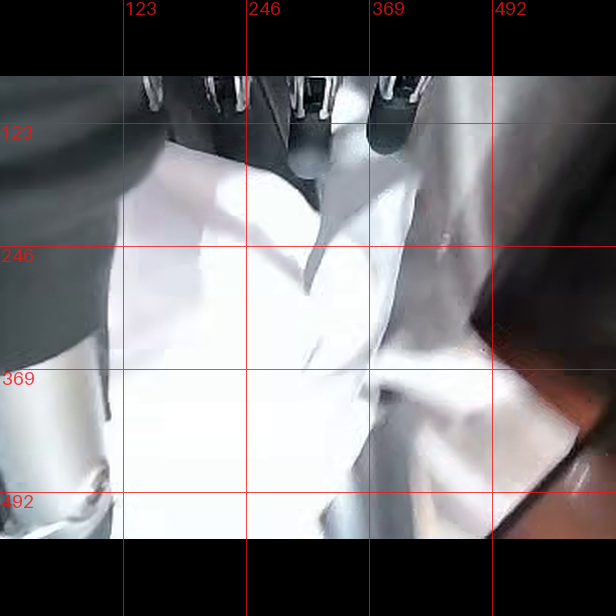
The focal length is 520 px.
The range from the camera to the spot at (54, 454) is 3 inches.
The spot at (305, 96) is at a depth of 6 inches.
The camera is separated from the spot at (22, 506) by 3 inches.
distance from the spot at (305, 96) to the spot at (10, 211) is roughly 5 inches
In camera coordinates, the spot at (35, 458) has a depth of 3 inches.
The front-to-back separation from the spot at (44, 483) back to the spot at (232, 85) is 3 inches.
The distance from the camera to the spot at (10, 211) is 2 inches.
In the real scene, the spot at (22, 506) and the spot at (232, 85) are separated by 5 inches, point to point.
